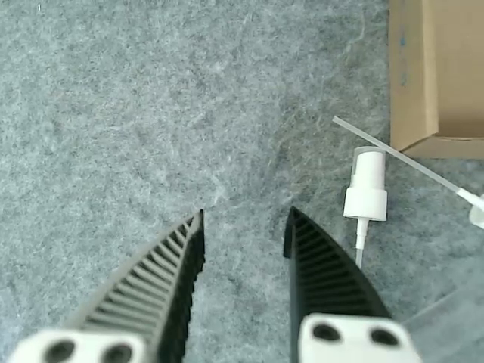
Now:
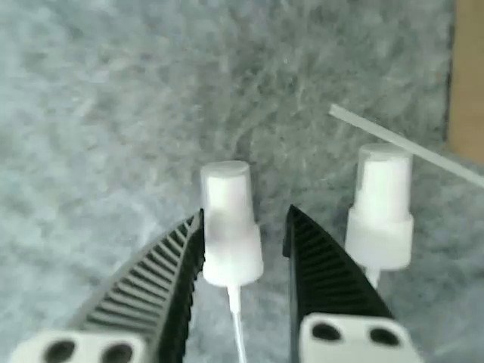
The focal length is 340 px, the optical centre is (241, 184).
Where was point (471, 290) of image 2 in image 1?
[443, 270]
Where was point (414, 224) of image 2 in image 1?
[394, 210]
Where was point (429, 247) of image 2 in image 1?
[406, 231]
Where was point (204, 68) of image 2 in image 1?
[264, 100]
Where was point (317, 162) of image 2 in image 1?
[327, 160]
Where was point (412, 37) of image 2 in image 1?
[384, 94]
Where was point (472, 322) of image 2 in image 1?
[449, 301]
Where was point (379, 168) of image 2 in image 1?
[365, 157]
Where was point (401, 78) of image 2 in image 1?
[379, 115]
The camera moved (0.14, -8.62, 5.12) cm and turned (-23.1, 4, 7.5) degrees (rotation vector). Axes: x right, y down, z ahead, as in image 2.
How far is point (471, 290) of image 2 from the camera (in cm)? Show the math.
In image 1: (443, 270)
Lens distortion: small
With the camera's turn undone = (443, 270) rotated by (23.1, -4, -7.5) degrees = (411, 106)
Disparity in y = 106 - 290 = -184 px
Pixels from centre = 106 - 184 = -78 px
Depth = (focal length · move down - pixels from centre · move ahead) / disparity = (340 · (-8.62) - (-78) · 5.12) / (-184) = (-2930.8 - (-399.36)) / (-184) = -2531.44 / (-184) = 13.8 cm
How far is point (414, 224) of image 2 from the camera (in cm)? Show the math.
In image 1: (394, 210)
Lens distortion: small
With the camera's turn undone = (394, 210) rotated by (23.1, -4, -7.5) degrees = (368, 50)
Disparity in y = 50 - 224 = -174 px
Pixels from centre = 50 - 184 = -134 px
Depth = (focal length · move down - pixels from centre · move ahead) / disparity = (340 · (-8.62) - (-134) · 5.12) / (-174) = (-2930.8 - (-686.08)) / (-174) = -2244.72 / (-174) = 12.9 cm
